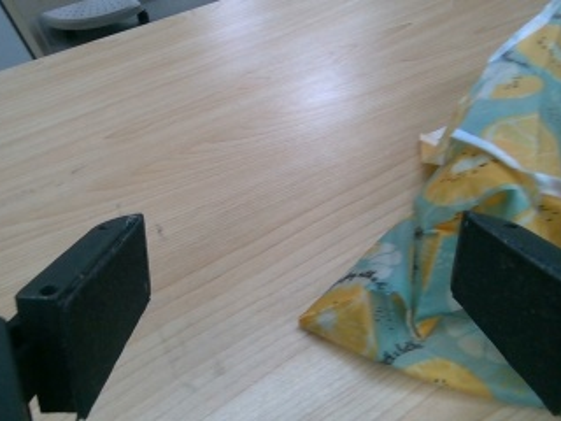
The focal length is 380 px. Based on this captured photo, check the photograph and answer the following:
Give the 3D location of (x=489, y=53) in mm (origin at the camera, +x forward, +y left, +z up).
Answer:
(361, -194, 146)

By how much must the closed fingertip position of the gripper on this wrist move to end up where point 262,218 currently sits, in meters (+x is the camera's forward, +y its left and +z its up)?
(0.139, 0.016, 0.002)

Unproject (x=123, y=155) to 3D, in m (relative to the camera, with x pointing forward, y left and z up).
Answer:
(0.300, 0.126, 0.044)

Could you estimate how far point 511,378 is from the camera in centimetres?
17.9

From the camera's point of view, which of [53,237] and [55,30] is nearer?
[53,237]

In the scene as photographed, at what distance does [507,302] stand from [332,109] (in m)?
0.260

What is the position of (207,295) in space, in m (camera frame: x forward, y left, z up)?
(0.220, 0.043, -0.050)

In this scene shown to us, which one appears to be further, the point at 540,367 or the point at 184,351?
the point at 184,351

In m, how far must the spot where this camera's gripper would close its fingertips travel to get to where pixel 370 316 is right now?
0.091

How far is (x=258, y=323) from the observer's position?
208 mm

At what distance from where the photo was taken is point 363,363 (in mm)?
192

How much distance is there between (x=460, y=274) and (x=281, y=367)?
0.123 m

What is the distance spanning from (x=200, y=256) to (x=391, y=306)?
11.7 centimetres

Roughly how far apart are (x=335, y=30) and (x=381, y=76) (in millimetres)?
95

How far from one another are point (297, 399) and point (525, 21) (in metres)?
0.423

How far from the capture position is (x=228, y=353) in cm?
19.8

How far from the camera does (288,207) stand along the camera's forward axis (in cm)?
25.8

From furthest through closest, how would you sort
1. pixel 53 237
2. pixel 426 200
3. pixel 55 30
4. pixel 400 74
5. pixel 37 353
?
pixel 55 30 → pixel 400 74 → pixel 53 237 → pixel 426 200 → pixel 37 353

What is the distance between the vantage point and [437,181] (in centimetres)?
18.6

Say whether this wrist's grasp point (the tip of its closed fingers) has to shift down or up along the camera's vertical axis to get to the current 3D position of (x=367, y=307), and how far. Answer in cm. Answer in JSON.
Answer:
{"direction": "down", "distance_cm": 3.9}

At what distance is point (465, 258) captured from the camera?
0.313 feet

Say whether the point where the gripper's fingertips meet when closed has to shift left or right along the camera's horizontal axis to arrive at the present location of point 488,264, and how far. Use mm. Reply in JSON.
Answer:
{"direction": "right", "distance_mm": 43}

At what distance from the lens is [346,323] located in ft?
0.614

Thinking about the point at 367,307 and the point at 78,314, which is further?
the point at 367,307

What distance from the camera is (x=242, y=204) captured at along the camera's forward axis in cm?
26.2

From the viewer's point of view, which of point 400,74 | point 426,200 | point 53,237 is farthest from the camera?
point 400,74

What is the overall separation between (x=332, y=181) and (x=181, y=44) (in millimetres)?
253
